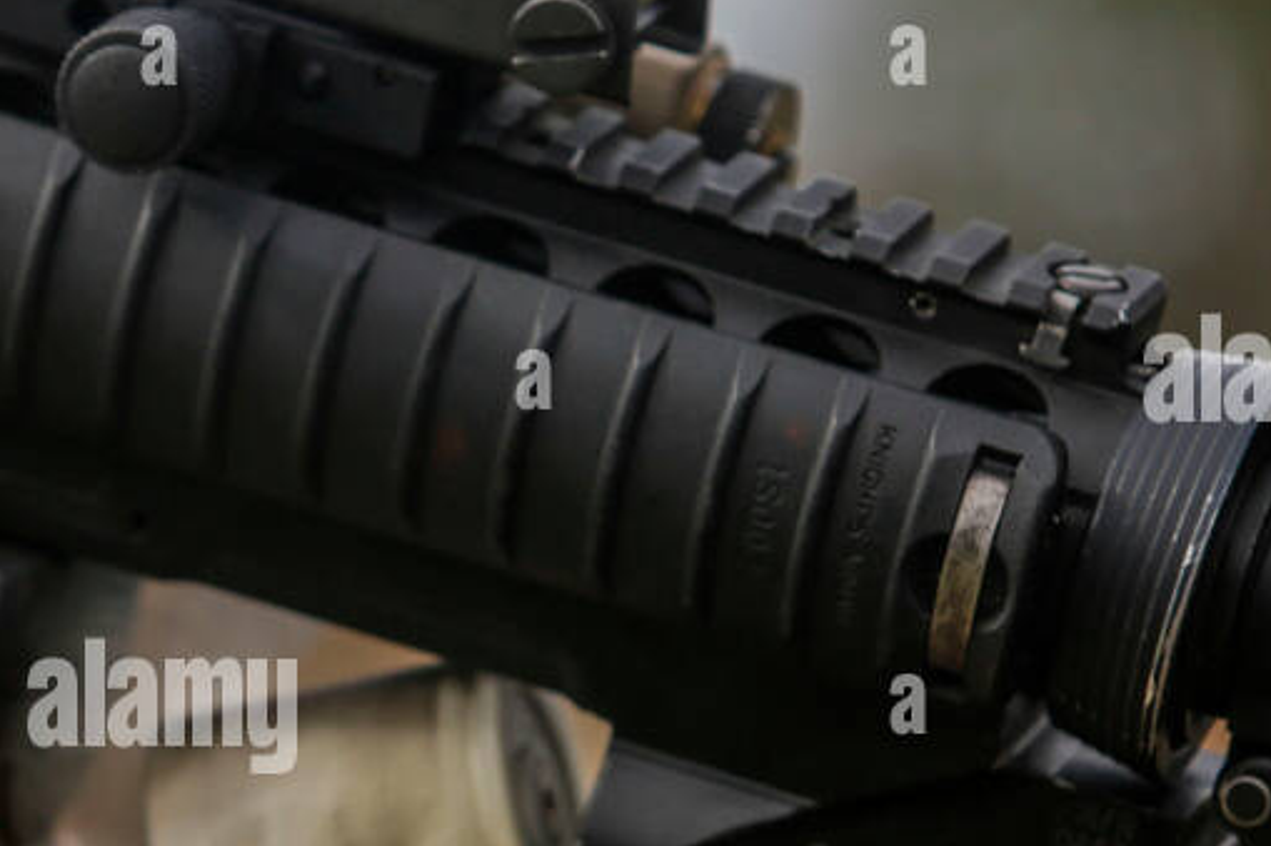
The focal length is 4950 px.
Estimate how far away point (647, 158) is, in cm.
64.2
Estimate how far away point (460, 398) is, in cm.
63.7
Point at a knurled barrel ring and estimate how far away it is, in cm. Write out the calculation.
Pixel: (1144, 582)
Endpoints: (1102, 749), (1197, 363)
Apparent span = √((1197 − 1102)² + (749 − 363)²) = 398 px
Real span ≈ 4.9 cm
Depth = focal length × real span / apparent span = 4950 × 4.9 / 398 = 60.9 cm
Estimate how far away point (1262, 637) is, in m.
0.61
